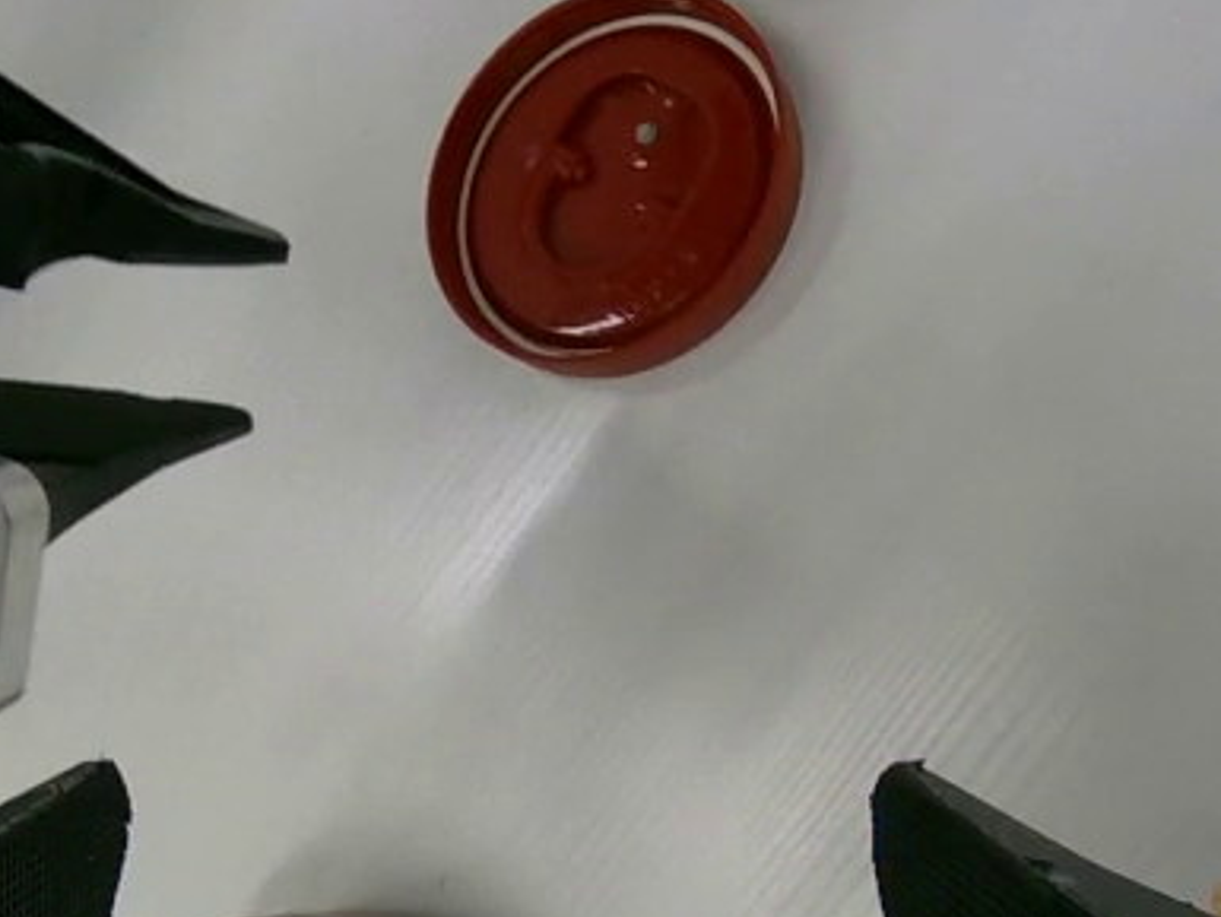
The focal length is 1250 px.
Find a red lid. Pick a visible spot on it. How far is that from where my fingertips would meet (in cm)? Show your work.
Where the fingertips would meet: at (488, 785), depth: about 14.9 cm
Red lid: at (616, 191), depth: about 37.1 cm
Ahead = object depth - fingertip depth = 37.1 - 14.9 = 22.2 cm
Right of the fingertips: about 3.3 cm
Down from the fingertips: about -14.7 cm
Distance = sqrt(ahead^2 + right^2 + down^2) = sqrt(22.2^2 + 3.3^2 + (-14.7)^2) = 26.8 cm
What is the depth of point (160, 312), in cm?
47.0
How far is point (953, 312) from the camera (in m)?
0.33
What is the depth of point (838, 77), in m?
0.35
